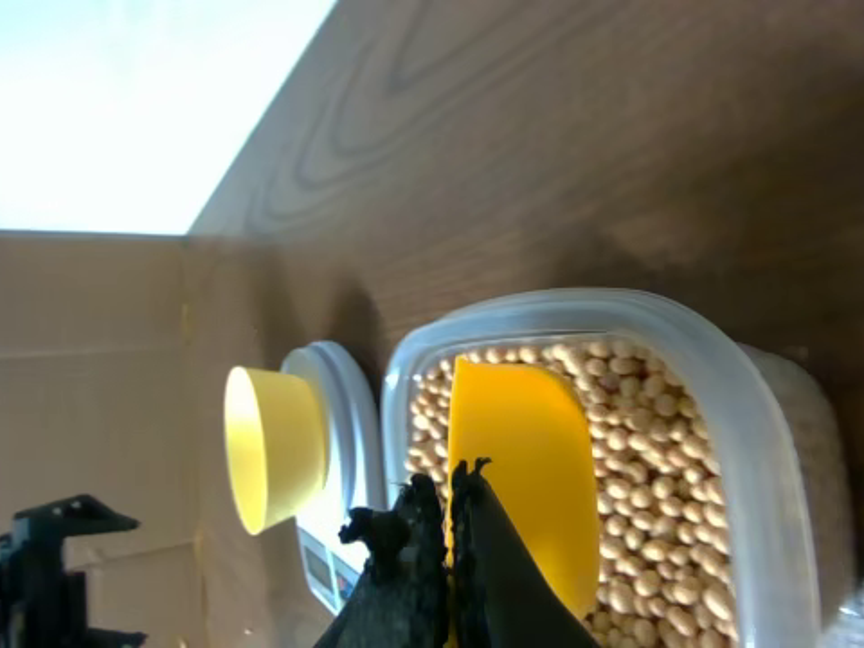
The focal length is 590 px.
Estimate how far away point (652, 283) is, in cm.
21.5
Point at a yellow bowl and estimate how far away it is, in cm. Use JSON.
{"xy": [276, 420], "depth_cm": 38.7}
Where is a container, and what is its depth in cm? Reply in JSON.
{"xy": [764, 405], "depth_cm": 11.6}
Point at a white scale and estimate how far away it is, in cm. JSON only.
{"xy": [319, 362], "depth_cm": 43.0}
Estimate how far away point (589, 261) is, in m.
0.24
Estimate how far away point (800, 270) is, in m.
0.17
